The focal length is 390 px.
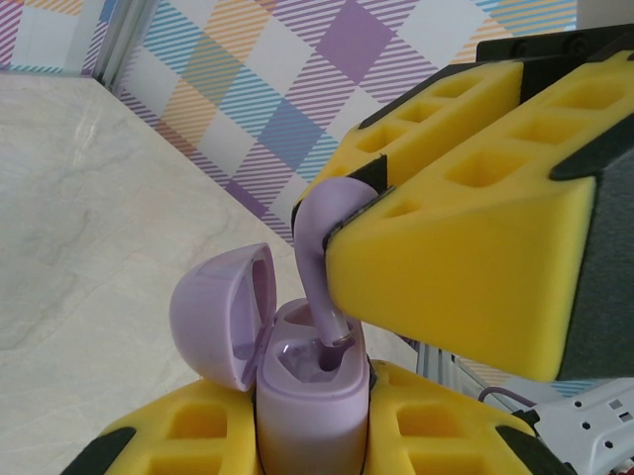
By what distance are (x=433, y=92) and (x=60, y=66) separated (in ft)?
2.40

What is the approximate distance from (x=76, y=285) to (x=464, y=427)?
1.243 ft

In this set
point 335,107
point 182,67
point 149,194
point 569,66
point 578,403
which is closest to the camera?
point 569,66

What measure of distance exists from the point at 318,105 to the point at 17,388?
1.741 ft

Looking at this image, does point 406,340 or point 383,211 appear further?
point 406,340

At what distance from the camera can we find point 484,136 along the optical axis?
6.8cm

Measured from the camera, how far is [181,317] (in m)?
0.07

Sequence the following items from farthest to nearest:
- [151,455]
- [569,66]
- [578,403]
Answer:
[578,403] > [569,66] > [151,455]

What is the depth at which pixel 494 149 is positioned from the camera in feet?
0.21

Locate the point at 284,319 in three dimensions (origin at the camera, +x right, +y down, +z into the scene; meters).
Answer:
(-0.006, 0.018, 0.088)

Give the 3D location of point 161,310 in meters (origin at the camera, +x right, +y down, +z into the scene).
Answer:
(-0.151, 0.072, 0.392)

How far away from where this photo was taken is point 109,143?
0.54 meters

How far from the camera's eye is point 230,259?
0.250 feet

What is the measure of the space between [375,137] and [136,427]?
0.07 m

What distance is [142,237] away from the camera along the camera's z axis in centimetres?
44.9

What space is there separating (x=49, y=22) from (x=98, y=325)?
0.49m

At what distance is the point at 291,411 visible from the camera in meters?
0.06

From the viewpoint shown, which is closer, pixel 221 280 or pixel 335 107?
pixel 221 280

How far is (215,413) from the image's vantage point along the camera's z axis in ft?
0.22

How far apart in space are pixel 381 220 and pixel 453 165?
0.02 metres

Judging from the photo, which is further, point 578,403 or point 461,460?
point 578,403

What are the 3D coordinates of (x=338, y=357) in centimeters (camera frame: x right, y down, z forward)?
(0.5, 2.4, 7.7)

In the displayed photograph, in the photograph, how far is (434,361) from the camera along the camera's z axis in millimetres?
645
